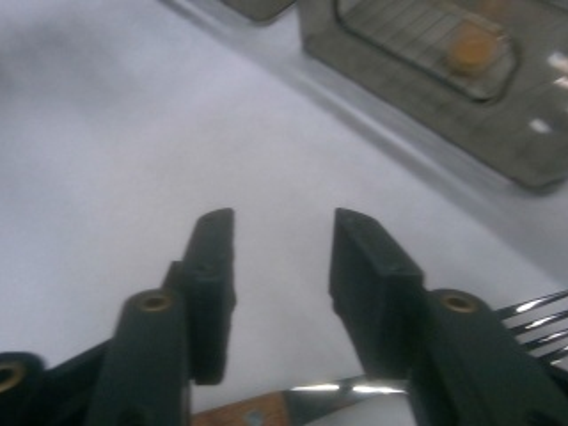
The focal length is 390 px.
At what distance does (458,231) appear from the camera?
16.8cm

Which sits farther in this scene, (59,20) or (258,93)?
(59,20)

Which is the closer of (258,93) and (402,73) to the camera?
(402,73)

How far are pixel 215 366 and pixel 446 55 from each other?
0.588 feet

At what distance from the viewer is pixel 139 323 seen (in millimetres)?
60

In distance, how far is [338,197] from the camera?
0.595 feet

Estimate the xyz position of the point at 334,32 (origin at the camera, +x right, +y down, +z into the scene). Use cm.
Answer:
(2.5, -9.1, 19.7)

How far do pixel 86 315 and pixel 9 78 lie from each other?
0.20 metres

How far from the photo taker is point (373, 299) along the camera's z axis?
76 millimetres

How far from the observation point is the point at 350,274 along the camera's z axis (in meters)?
0.09

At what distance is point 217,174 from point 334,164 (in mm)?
59

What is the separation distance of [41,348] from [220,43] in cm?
19.9

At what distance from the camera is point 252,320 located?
0.16 meters

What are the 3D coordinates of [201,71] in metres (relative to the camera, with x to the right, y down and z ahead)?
(-0.051, -0.087, 0.233)

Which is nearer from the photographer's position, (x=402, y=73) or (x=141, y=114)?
(x=402, y=73)

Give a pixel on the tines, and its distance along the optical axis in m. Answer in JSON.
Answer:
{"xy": [558, 332], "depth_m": 0.146}

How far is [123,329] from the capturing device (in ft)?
0.19

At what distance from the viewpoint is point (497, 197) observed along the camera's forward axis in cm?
17.3
